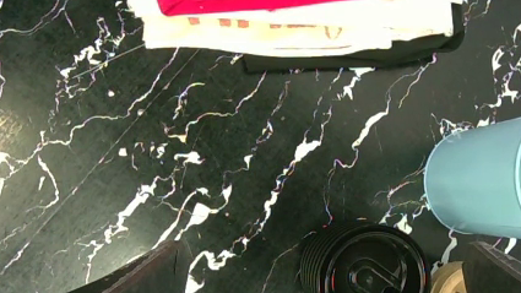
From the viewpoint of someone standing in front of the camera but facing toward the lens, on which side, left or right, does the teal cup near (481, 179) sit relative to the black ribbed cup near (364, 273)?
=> Left.
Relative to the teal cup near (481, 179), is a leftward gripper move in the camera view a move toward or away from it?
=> Away from.
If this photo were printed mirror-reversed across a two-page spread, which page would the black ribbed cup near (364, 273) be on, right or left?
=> Left.
